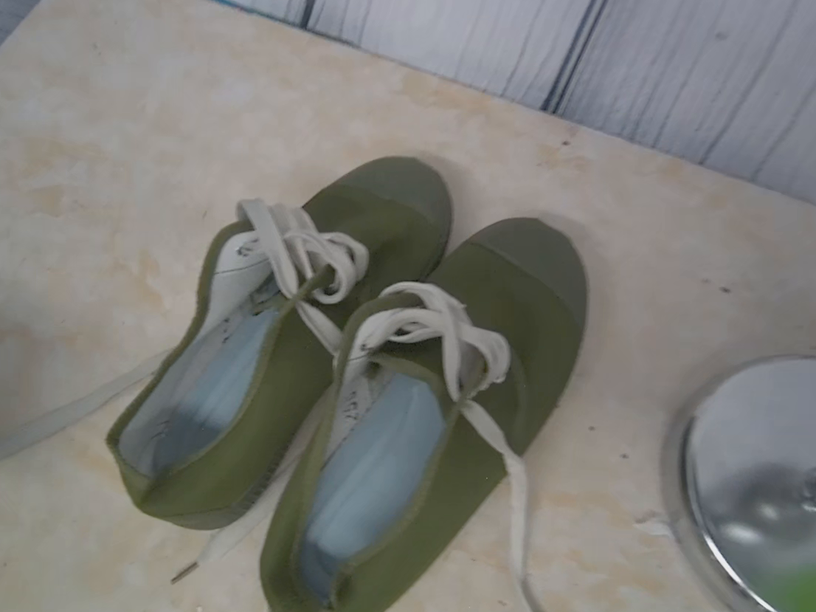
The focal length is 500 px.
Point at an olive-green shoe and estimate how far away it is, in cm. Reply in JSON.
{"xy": [295, 264], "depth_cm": 25.6}
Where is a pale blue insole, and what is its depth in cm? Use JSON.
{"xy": [374, 470], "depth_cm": 28.5}
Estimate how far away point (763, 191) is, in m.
0.333
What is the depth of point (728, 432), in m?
0.272
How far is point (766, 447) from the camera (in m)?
0.266
